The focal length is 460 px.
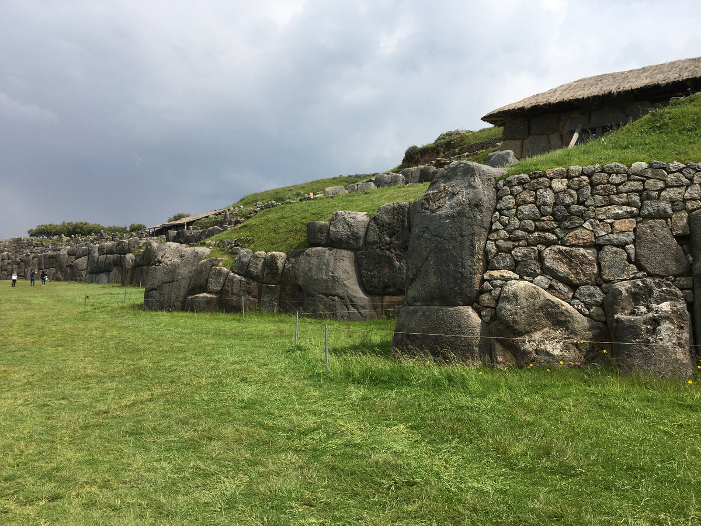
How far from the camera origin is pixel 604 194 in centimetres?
759

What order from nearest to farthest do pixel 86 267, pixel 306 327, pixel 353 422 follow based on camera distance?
pixel 353 422, pixel 306 327, pixel 86 267

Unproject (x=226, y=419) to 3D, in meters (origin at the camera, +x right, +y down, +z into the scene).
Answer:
(-1.57, 2.00, 5.90)

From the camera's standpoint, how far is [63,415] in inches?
246

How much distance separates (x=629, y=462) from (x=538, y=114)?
52.0 feet

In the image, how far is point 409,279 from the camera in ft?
28.6

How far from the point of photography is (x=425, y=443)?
4.94 m

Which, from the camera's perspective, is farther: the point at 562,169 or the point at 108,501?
the point at 562,169

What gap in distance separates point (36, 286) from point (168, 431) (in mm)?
33288

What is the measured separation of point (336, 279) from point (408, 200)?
400 centimetres

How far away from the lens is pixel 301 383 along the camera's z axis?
7418 millimetres

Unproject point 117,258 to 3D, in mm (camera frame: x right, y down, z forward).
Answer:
(-16275, -306, 32375)

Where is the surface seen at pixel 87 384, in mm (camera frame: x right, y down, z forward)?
(-4375, 2029, 7715)

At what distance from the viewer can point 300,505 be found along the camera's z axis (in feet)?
12.6

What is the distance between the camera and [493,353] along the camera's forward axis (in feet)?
24.4

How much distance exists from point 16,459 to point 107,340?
7.34 metres

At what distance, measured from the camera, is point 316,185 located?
5556cm

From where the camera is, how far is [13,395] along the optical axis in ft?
23.2

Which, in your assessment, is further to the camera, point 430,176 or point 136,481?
point 430,176

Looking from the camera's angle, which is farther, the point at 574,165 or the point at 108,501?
the point at 574,165

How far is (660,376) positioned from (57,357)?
11.0m

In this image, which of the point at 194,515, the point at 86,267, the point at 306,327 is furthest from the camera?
the point at 86,267

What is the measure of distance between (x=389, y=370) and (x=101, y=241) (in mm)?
40868
